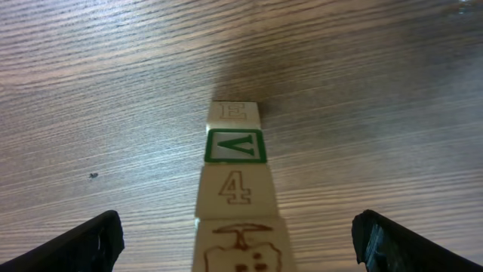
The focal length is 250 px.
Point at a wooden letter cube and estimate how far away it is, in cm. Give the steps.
Pixel: (237, 191)
Edge pixels: (198, 192), (274, 189)
Apparent span = sqrt((274 - 198)^2 + (192 - 189)^2) = 76 px
Real span ≈ 3.0 cm
Depth = focal length * real span / apparent span = 250 * 3.0 / 76 = 9.9 cm
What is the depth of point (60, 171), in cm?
19.2
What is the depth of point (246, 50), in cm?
14.2
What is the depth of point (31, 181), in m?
0.198
